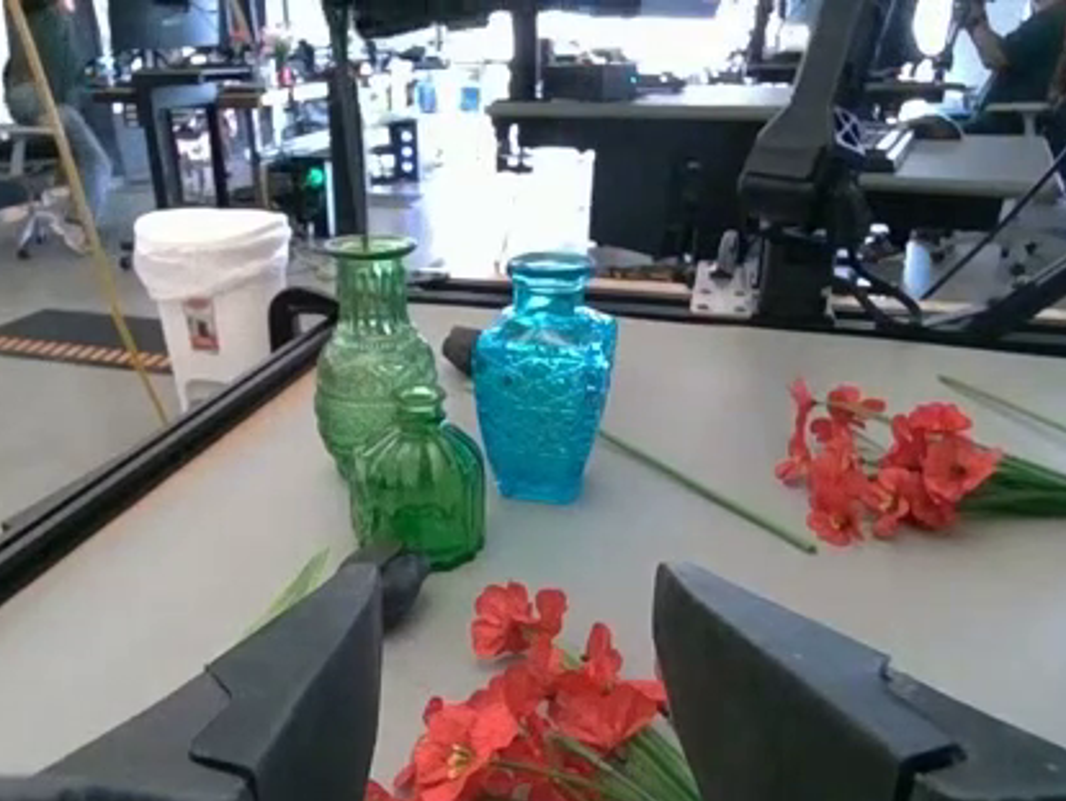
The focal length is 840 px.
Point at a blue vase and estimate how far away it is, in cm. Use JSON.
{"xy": [547, 348], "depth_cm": 42.0}
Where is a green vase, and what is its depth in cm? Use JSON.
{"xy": [420, 472], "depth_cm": 39.4}
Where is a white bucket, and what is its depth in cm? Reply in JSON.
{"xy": [209, 253], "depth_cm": 205.8}
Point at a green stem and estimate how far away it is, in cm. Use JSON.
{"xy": [696, 488], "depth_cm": 47.2}
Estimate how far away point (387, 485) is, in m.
0.396
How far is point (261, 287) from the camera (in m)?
2.147
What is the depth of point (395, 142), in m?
4.094
